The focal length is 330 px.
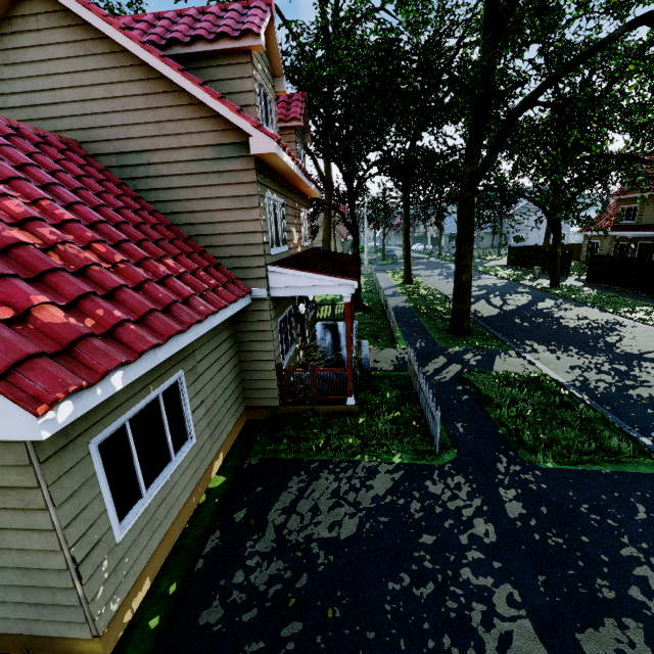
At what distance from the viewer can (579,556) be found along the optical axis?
4.66 m

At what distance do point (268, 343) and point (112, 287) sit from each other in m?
4.09

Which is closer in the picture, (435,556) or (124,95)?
(435,556)

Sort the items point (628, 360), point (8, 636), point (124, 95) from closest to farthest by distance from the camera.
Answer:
point (8, 636), point (124, 95), point (628, 360)

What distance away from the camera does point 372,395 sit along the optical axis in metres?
9.18

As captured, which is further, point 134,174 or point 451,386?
point 451,386

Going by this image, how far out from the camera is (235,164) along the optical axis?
678 centimetres

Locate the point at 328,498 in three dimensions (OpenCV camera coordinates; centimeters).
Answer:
(3, 303, 579)

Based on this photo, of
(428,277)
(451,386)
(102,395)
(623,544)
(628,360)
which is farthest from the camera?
(428,277)

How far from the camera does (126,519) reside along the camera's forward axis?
4082mm

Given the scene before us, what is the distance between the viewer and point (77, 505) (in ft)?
11.0

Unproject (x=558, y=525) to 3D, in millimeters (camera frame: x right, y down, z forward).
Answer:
(3647, 3132, 5152)

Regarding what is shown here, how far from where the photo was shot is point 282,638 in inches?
150

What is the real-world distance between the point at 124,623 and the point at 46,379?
11.5ft

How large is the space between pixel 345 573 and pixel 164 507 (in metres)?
2.78

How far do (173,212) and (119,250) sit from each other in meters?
2.62

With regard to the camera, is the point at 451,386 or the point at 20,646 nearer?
the point at 20,646

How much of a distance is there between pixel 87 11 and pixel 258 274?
559 centimetres

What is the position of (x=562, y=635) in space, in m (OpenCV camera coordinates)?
(2.73, 3.57, 3.79)

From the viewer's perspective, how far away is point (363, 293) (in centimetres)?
2488

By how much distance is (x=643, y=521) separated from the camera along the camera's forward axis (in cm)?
519

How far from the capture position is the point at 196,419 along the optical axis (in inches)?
230

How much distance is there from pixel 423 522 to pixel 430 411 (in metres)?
2.59
